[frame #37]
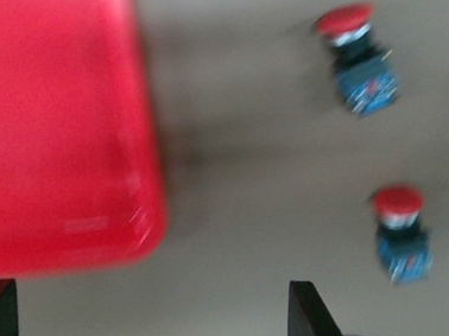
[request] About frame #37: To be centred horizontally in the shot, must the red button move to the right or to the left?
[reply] left
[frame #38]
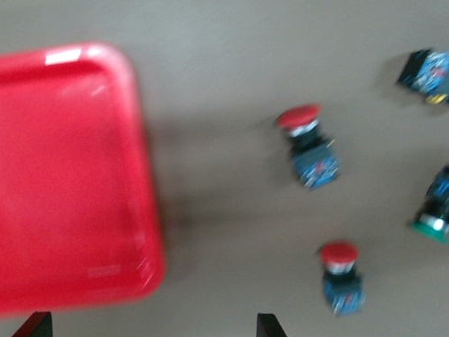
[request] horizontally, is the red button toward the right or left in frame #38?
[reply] right
